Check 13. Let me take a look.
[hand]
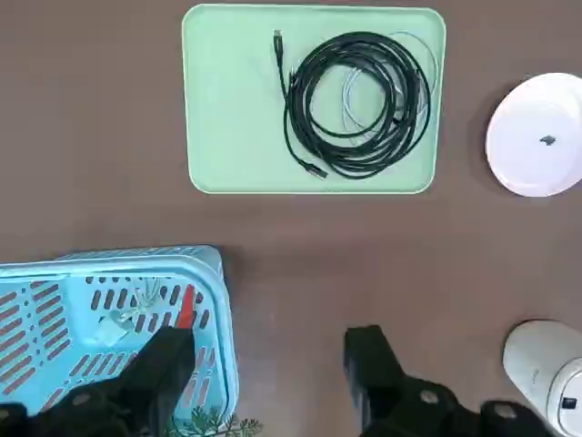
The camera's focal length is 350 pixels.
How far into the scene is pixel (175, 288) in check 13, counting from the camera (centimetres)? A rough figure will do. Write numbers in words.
Fifty-eight centimetres.
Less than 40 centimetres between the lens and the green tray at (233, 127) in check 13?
No.
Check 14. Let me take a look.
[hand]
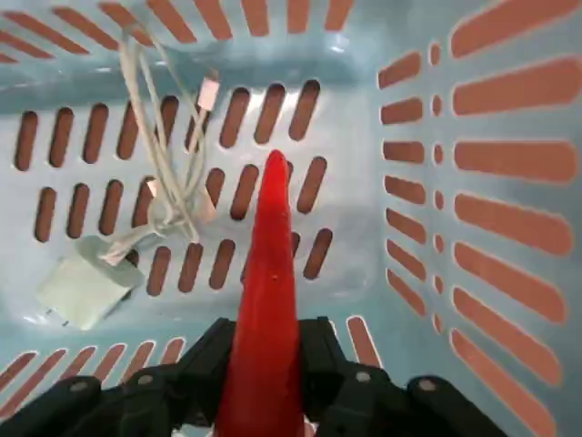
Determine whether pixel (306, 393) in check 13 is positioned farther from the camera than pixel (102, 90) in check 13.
Yes.
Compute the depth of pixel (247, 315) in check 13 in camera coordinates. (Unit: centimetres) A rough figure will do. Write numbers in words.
Fifty-nine centimetres.
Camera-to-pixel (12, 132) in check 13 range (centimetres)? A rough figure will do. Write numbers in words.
Fifty-two centimetres.
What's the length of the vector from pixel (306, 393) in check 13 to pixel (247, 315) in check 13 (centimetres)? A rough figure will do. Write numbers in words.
Eighteen centimetres.
